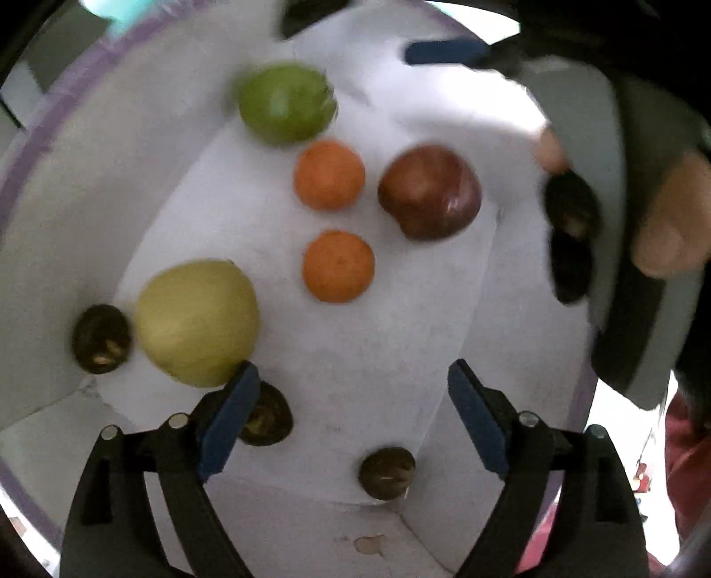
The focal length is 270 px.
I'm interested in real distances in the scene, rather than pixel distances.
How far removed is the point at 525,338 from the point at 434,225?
104 mm

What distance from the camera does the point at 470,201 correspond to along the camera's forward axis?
17.2 cm

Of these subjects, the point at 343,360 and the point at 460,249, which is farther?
the point at 460,249

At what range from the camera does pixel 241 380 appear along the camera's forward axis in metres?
0.099

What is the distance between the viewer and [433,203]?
0.570 feet

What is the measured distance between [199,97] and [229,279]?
10.5 cm

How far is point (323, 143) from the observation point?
171 millimetres

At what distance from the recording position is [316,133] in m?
0.167

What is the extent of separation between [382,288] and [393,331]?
1.30 inches

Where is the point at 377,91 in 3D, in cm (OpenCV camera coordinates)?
(2.2, -17.8, 19.4)

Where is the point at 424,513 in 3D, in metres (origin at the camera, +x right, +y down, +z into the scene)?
(0.053, 0.164, 0.151)

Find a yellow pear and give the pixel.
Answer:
(198, 321)

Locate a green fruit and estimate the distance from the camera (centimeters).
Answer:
(287, 103), 14.3 centimeters

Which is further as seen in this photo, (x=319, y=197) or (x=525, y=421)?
(x=319, y=197)

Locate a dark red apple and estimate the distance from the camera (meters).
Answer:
(430, 192), 0.170 meters

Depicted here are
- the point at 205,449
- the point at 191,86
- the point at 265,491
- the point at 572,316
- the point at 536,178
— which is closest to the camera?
the point at 205,449

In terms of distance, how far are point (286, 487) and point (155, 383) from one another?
121 mm

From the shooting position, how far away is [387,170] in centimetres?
18.3

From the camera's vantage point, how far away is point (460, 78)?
15.2cm

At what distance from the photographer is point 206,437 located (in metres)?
0.065
